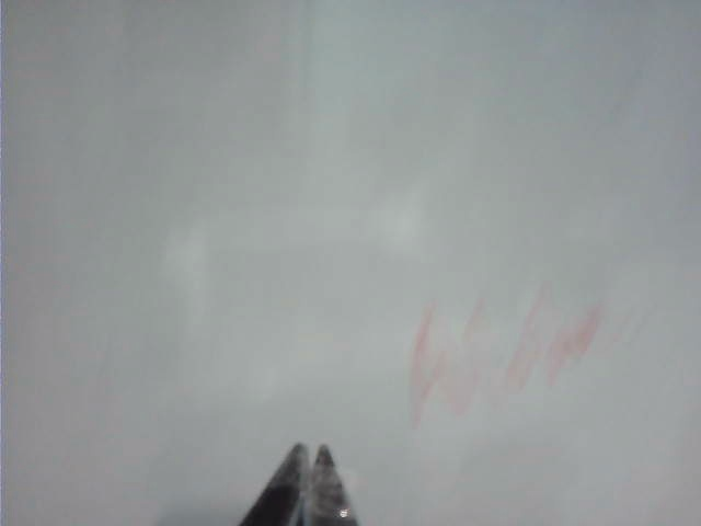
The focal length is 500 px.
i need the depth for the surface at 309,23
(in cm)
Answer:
26.9 centimeters
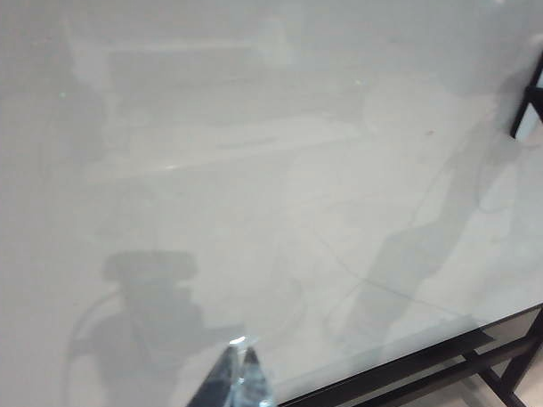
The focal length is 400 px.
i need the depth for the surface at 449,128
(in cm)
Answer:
47.7 centimeters
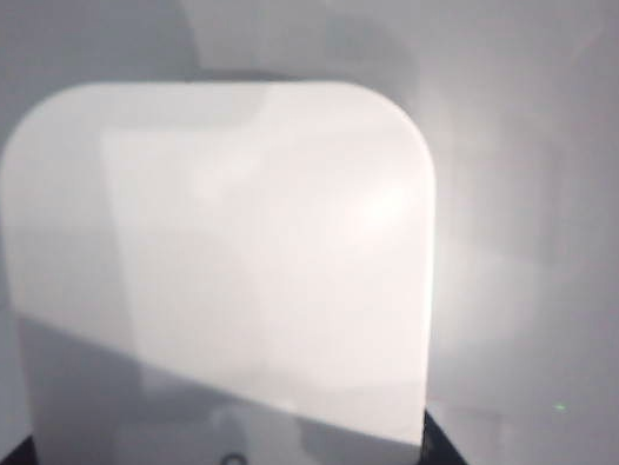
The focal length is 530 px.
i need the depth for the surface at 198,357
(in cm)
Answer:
8.7 centimeters
